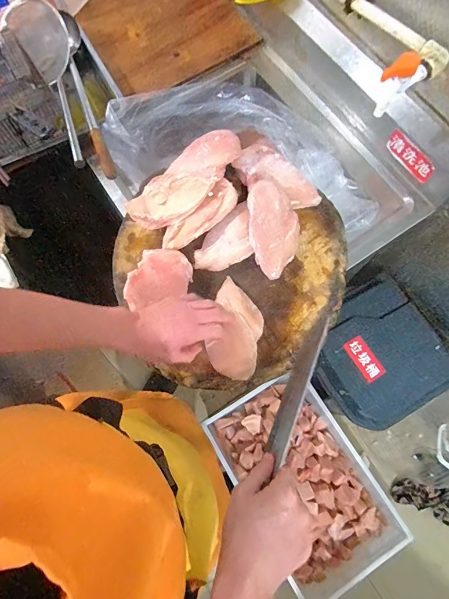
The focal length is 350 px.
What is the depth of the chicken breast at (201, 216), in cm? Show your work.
Opposite edges: (163, 248), (233, 186)
True size ≈ 17.0 cm
Size in pixels = √((233 − 163)² + (248 − 186)²) = 94 px
Distance = focal length × true size / size in pixels = 350 × 17.0 / 94 = 63.3 cm
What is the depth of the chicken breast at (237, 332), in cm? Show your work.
Opposite edges: (243, 290), (224, 376)
True size ≈ 14.4 cm
Size in pixels = √((243 − 224)² + (376 − 290)²) = 88 px
Distance = focal length × true size / size in pixels = 350 × 14.4 / 88 = 57.3 cm
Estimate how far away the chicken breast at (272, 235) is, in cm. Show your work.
Opposite edges: (269, 180), (276, 279)
True size ≈ 17.7 cm
Size in pixels = √((276 − 269)² + (279 − 180)²) = 99 px
Distance = focal length × true size / size in pixels = 350 × 17.7 / 99 = 62.6 cm
